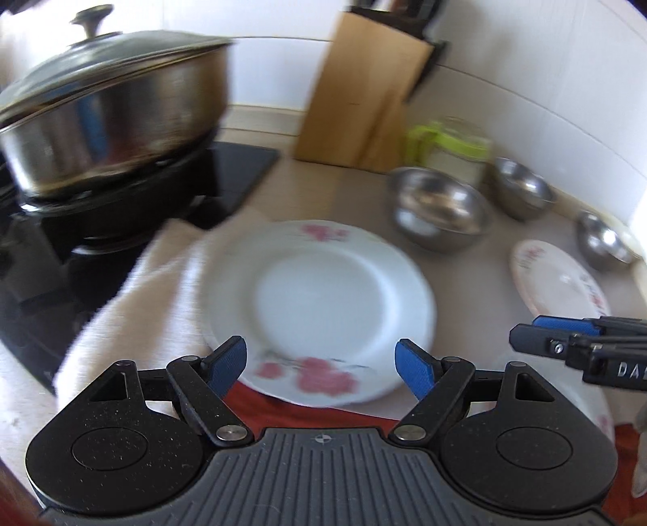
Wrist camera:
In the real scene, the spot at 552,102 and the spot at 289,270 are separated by 0.48m, point to point.
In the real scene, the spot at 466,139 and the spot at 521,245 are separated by 0.15m, point to point.
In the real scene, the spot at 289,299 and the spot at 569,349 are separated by 0.20m, point to point.
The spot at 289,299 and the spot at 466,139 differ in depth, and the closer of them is the spot at 289,299.
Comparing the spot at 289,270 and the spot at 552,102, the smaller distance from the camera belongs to the spot at 289,270.
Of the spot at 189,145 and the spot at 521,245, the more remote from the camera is the spot at 521,245.
